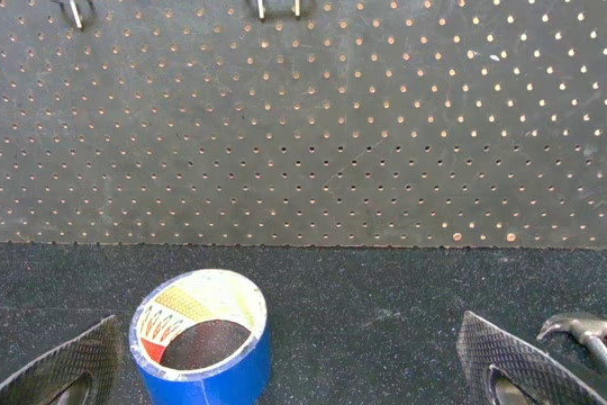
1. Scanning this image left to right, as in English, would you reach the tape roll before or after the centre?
before
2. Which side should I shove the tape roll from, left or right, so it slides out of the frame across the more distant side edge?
left
